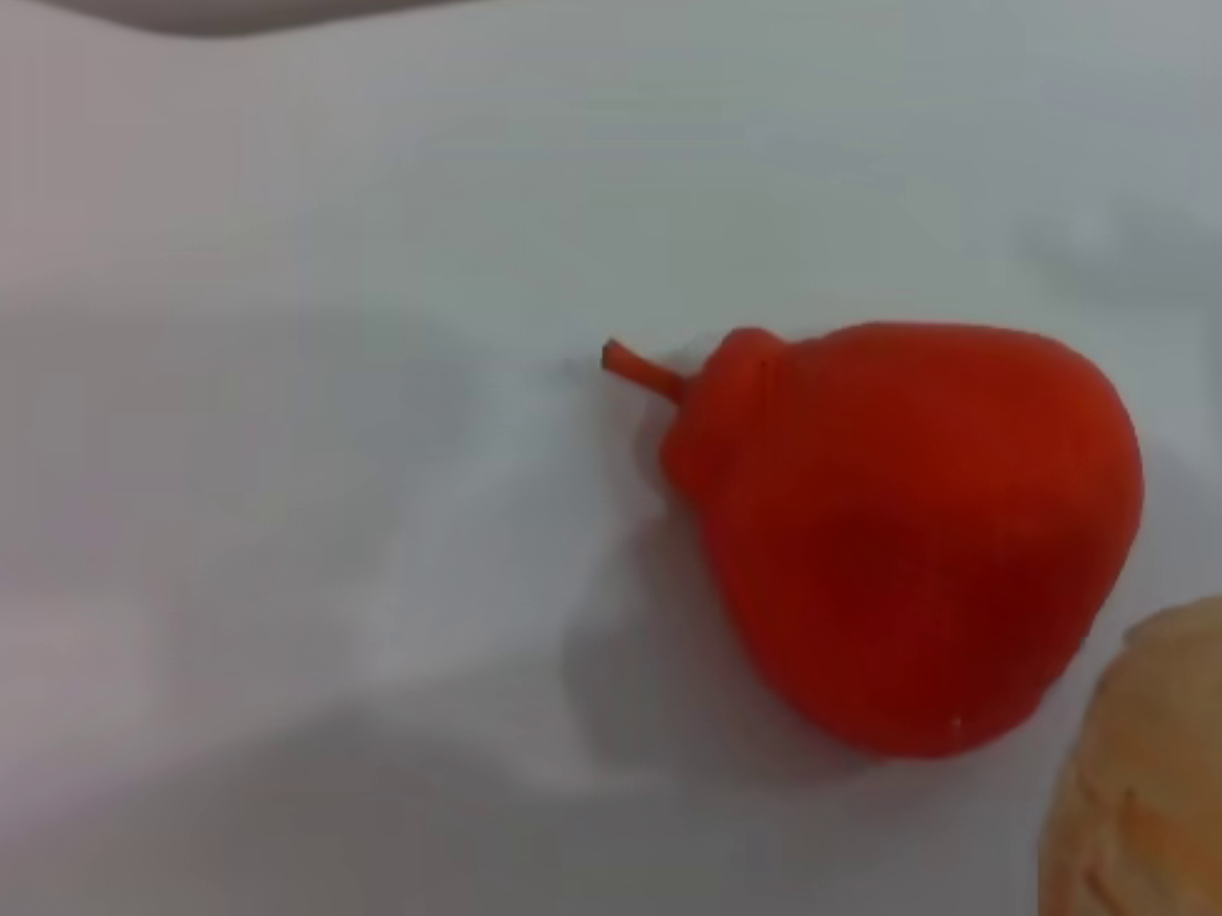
For the red fruit at (912, 491), the width is seventy-seven millimetres.
